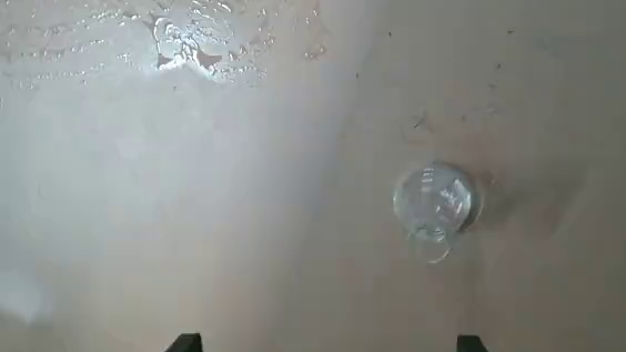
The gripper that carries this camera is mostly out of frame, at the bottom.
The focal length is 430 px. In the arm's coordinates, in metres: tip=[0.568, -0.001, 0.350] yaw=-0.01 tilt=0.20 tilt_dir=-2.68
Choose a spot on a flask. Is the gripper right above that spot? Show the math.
Flask: pixel (436, 202)
Where the gripper would land: (405, 173)
Offset right in the image ≈ 0.036 m
Offset up in the image ≈ -0.033 m
Image right, in the arm's axes = (cos(yaw), sin(yaw)) = (cos(-0.01), sin(-0.01)) = (1.000, -0.010)
Image up, in the arm's axes = (-sin(yaw), cos(yaw)) = (0.010, 1.000)
Move = offset right × image right + offset up × image up = 0.036 × (1.000, -0.010) + (-0.033) × (0.010, 1.000) = (0.036, -0.033) m
New position = tip + move = (0.568, -0.001) + (0.036, -0.033) = (0.604, -0.034) m
Distance to move = √(0.036² + (-0.033)²) = 0.049 m
Lined up (within 0.02 m)? 0.049 ≥ 0.02, so no
